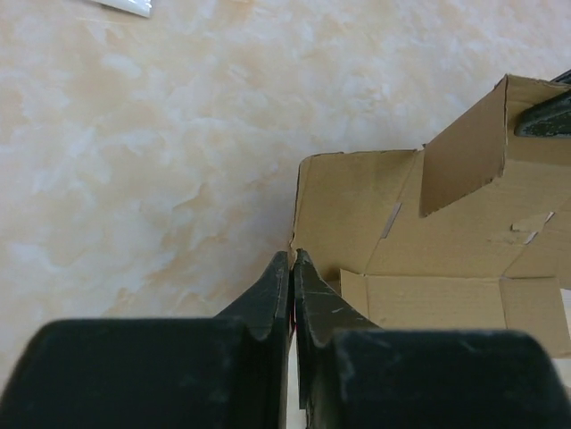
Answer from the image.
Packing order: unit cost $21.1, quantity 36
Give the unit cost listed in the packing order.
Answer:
$21.1
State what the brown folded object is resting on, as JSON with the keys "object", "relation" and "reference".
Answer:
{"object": "brown folded object", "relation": "on", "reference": "marbled cream surface"}
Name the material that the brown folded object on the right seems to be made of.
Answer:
Cardboard
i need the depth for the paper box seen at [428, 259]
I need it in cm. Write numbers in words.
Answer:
Twenty-three centimetres.
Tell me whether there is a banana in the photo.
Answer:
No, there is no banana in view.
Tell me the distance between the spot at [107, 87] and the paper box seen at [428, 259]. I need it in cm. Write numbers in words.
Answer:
Twenty-four centimetres.
